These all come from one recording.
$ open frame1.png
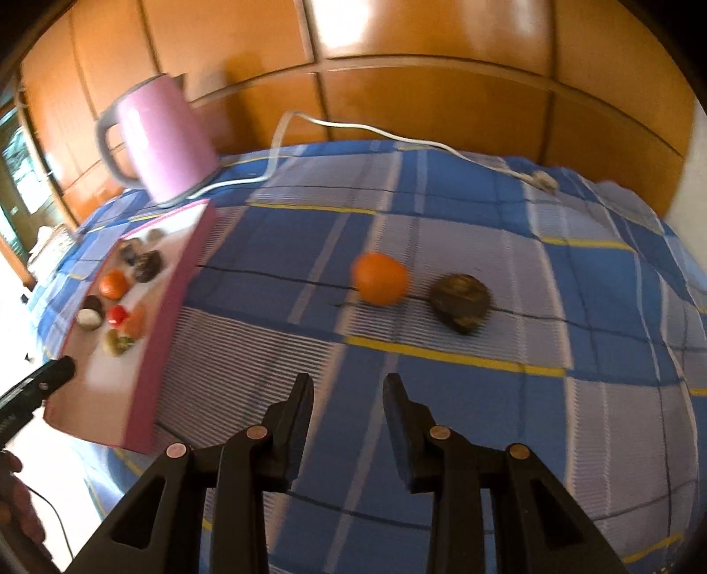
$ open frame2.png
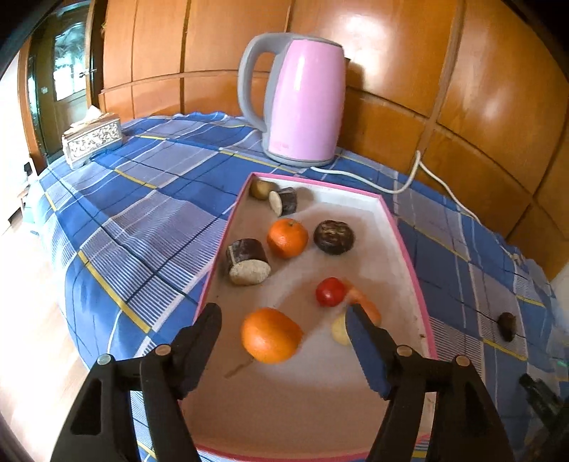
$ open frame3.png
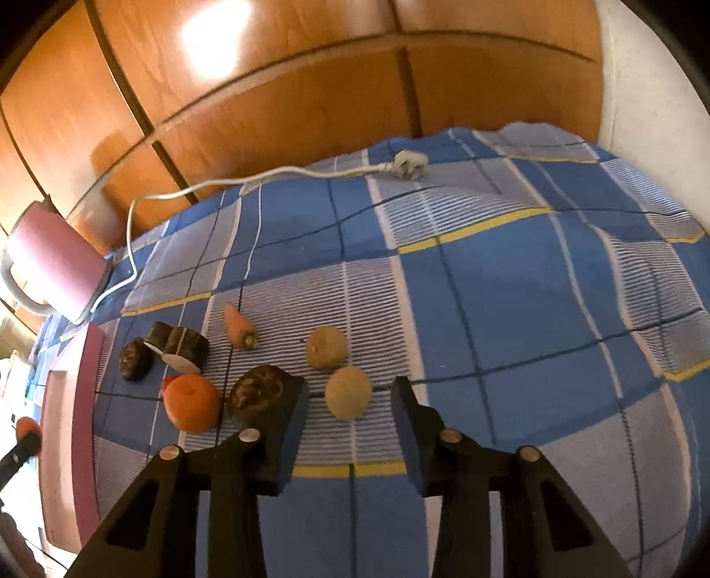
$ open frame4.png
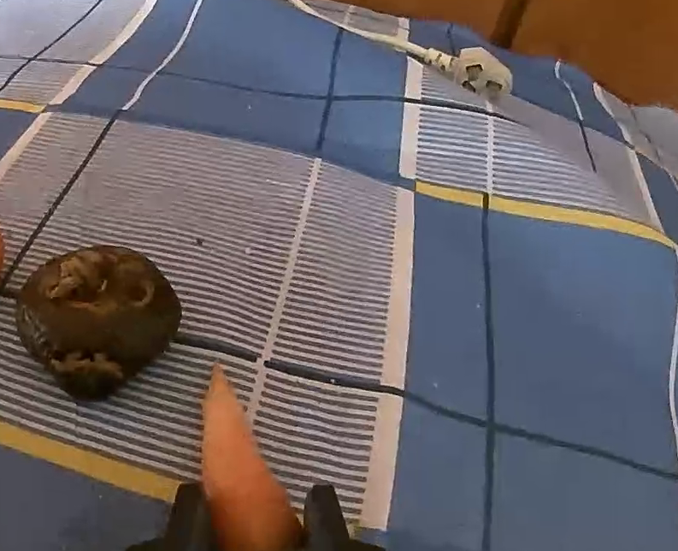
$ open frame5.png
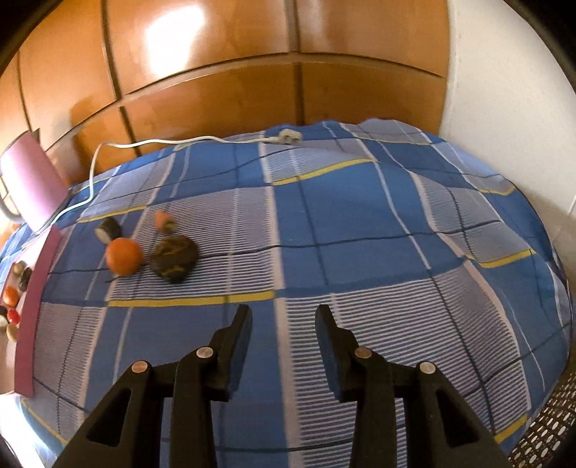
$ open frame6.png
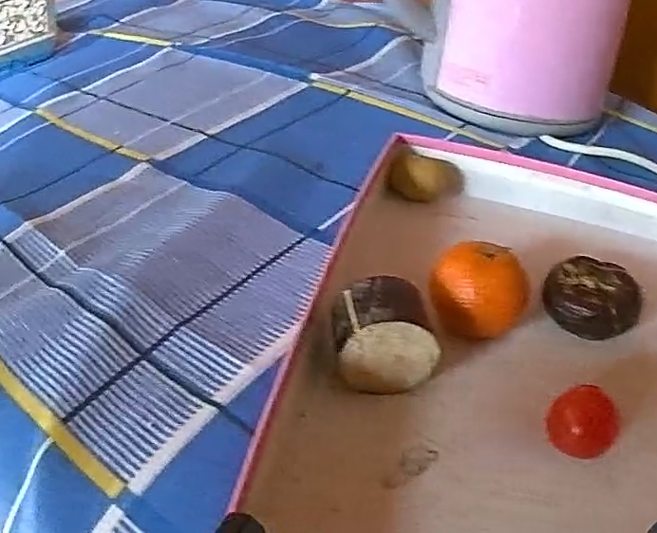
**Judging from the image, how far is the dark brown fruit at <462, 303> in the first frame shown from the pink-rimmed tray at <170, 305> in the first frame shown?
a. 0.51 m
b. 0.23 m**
b. 0.23 m

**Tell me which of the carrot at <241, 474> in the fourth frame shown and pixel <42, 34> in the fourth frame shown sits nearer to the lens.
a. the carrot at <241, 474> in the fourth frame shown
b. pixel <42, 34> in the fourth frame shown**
a. the carrot at <241, 474> in the fourth frame shown

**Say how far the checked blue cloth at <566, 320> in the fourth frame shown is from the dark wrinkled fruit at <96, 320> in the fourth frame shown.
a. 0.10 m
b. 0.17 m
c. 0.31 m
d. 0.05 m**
b. 0.17 m

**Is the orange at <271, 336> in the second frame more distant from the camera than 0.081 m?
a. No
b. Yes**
b. Yes

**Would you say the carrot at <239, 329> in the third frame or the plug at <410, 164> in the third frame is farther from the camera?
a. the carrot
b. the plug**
b. the plug

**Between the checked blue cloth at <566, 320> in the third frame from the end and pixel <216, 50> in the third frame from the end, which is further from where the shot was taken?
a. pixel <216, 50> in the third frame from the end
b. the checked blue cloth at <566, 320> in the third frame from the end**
a. pixel <216, 50> in the third frame from the end

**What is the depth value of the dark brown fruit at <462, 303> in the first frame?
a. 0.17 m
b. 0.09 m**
a. 0.17 m

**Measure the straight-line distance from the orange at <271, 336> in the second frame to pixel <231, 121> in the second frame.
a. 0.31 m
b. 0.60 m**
b. 0.60 m

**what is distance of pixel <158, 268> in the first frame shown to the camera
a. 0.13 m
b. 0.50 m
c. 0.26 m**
c. 0.26 m

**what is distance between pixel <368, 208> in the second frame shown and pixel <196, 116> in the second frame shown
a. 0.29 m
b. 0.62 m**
b. 0.62 m

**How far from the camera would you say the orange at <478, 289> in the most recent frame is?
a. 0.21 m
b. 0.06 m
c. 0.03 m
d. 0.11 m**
a. 0.21 m

